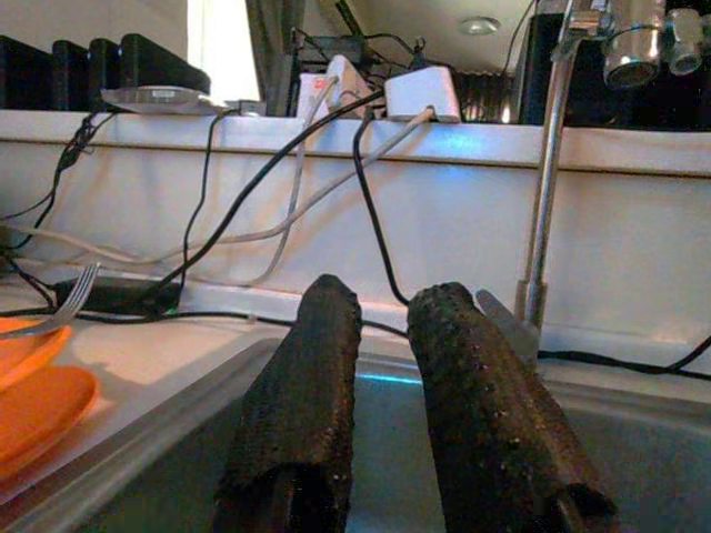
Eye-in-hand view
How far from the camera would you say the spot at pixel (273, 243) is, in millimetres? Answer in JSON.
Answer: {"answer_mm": 508}
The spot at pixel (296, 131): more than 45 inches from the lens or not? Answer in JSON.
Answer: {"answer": false}
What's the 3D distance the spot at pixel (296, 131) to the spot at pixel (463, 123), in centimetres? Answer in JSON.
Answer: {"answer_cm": 17.5}
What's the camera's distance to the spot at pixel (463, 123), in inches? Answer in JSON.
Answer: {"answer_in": 17.1}
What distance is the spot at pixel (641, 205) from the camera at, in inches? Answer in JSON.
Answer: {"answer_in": 16.7}
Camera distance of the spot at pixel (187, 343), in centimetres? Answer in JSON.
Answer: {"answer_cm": 44.5}
